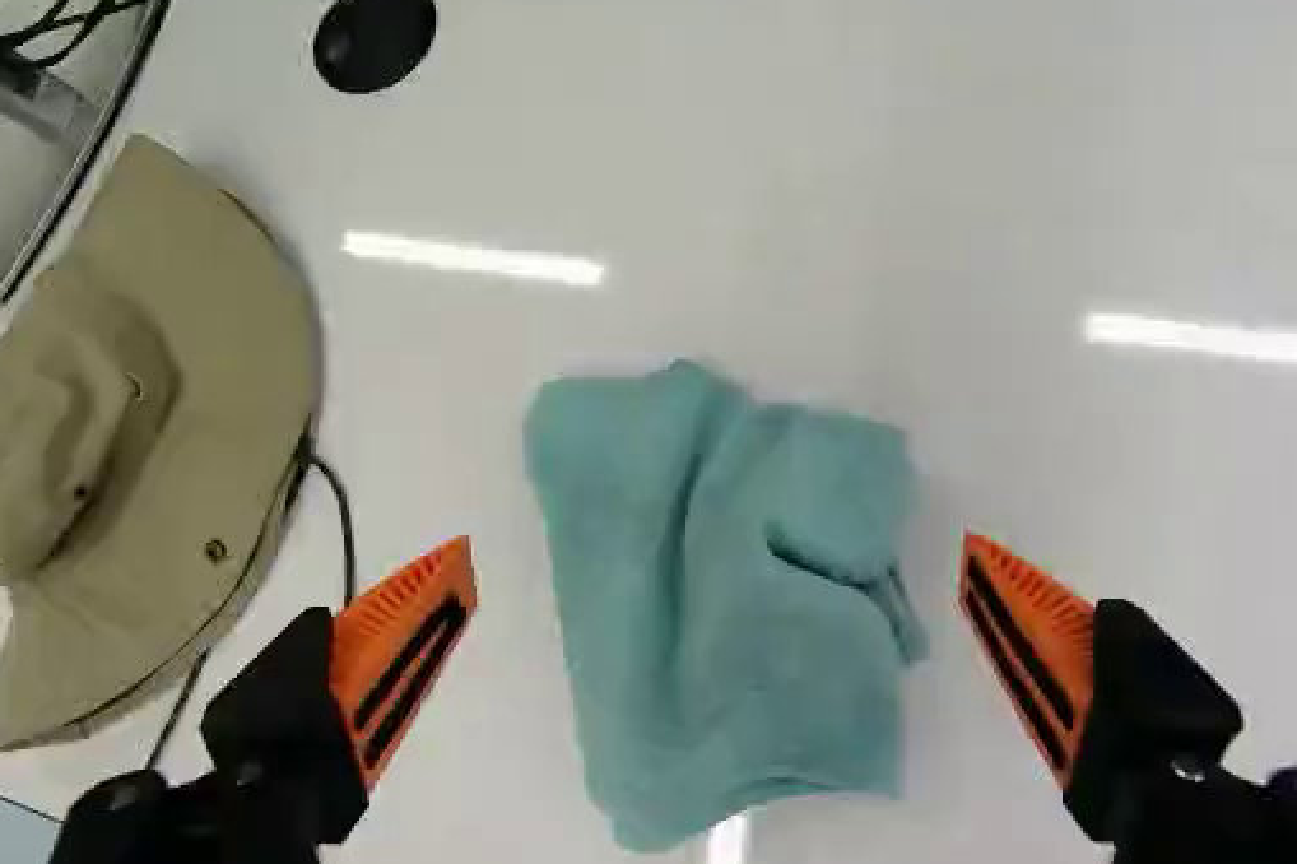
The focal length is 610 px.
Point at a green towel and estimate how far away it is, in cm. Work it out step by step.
Location: (740, 623)
Endpoints: (699, 367), (779, 796)
Apparent size = sqrt((779 - 699)^2 + (796 - 367)^2) = 436 px
Physical size: about 18.3 cm
Depth = focal length * physical size / apparent size = 610 * 18.3 / 436 = 25.6 cm
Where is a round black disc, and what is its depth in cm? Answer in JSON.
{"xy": [375, 34], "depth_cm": 40.3}
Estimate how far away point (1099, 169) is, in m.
0.310
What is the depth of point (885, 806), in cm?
26.6
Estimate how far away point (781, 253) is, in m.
0.328
